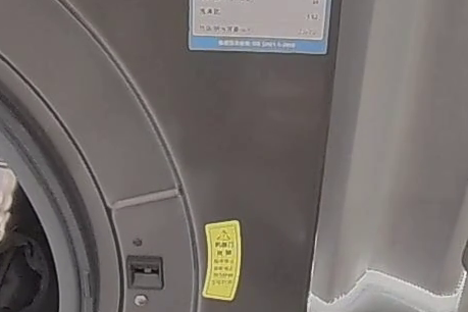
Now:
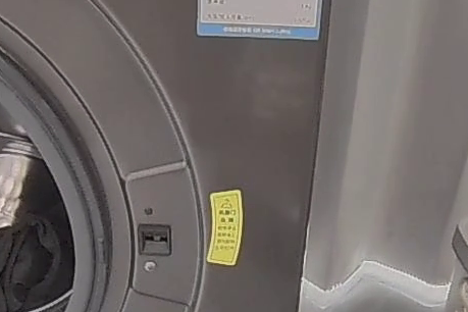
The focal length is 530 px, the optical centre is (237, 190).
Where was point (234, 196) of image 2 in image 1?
[231, 227]
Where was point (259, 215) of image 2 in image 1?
[261, 240]
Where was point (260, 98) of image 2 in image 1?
[261, 119]
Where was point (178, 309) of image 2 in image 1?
out of view
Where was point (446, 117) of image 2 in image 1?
[452, 124]
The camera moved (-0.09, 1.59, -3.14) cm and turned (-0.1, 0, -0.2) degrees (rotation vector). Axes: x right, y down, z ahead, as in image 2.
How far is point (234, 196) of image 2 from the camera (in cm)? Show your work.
Same point in image 1: (231, 227)
Lens distortion: small
With the camera's turn undone = (231, 227) rotated by (0.1, 0, 0.2) degrees = (231, 226)
Disparity in y = 226 - 196 = 30 px
Pixels from centre = 226 - 190 = 36 px
Depth = (focal length × move down - pixels from centre × move ahead) / disparity = (530 × 1.59 - 36 × (-3.14)) / 30 = (842.7 - (-113.04)) / 30 = 955.74 / 30 = 31.9 cm
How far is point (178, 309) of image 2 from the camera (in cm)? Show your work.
Same point in image 1: out of view, so can't triangulate
Estimated depth ≈ 37.3 cm
